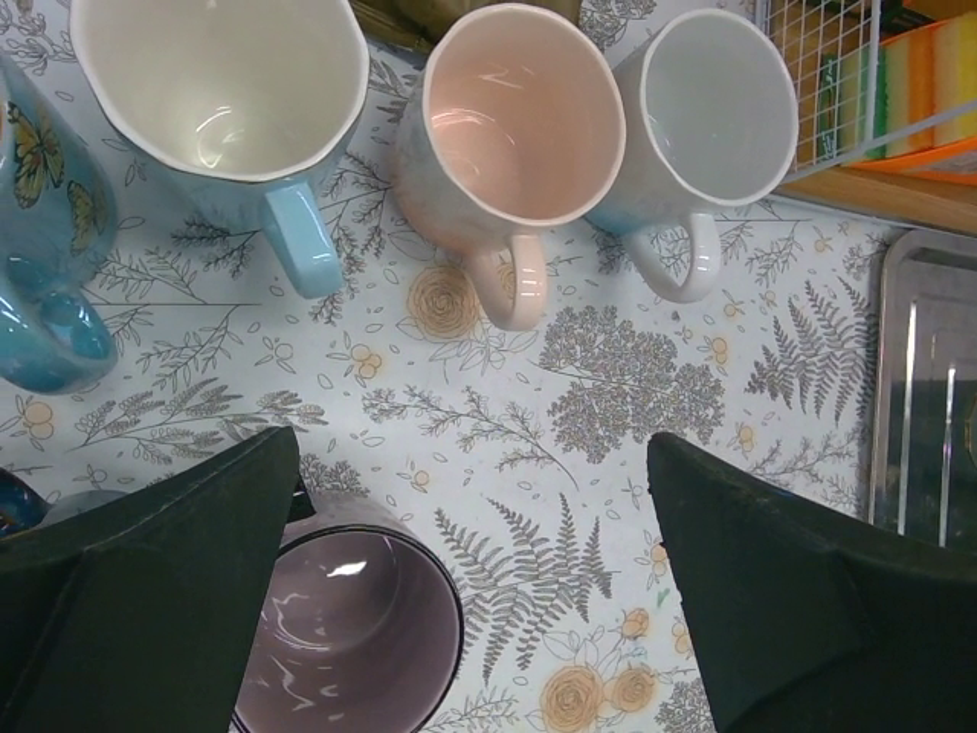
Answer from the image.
How far is the handle @ [296, 232] from me, looking through this camera?
A. 95 mm B. 194 mm
B
In this picture, the handle @ [296, 232] is left of the gripper or right?
A. right B. left
B
Which of the light blue mug @ [55, 194] or the pink mug @ [510, 136] is nearest the gripper's fingertips?
A. the pink mug B. the light blue mug
B
Say whether the arm needs to shift left or right to align with the white mug @ [707, 90].
A. right B. left
A
From the tips of the fingers, how far forward along the approach axis is the white mug @ [707, 90]?
A. 223 mm B. 126 mm C. 41 mm D. 72 mm
A
